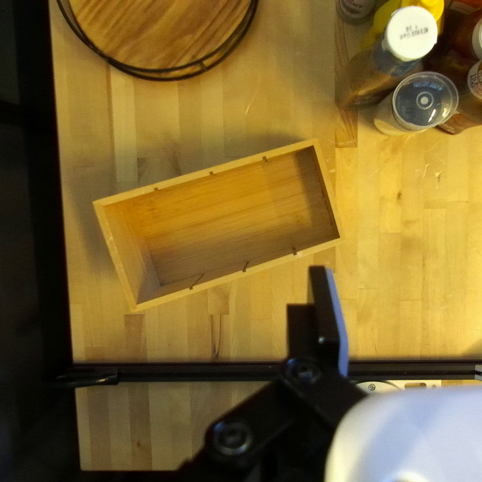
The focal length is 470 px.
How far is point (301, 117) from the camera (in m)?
0.591
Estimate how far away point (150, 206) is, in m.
0.598
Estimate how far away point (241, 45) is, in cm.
58.2
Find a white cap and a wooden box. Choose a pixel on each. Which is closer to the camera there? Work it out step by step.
White cap: at (412, 26), depth: about 37.5 cm
Wooden box: at (218, 223), depth: about 60.2 cm
Depths: 37.5 < 60.2
Answer: white cap
